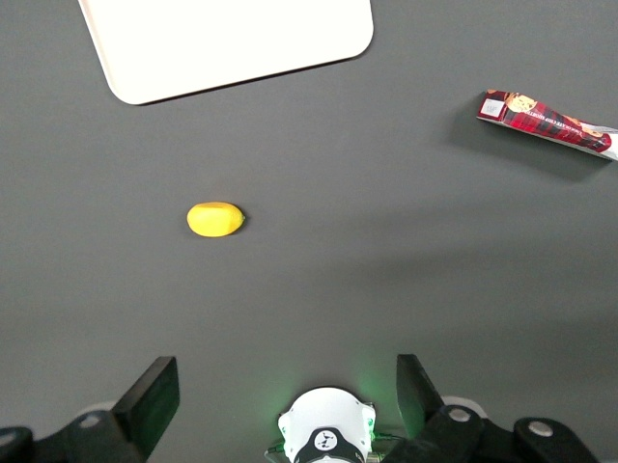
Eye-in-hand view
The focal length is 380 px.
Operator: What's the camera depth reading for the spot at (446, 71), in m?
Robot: about 0.51 meters
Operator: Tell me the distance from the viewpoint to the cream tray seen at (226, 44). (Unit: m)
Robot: about 0.50 meters
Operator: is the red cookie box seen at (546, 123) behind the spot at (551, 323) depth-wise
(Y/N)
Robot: N
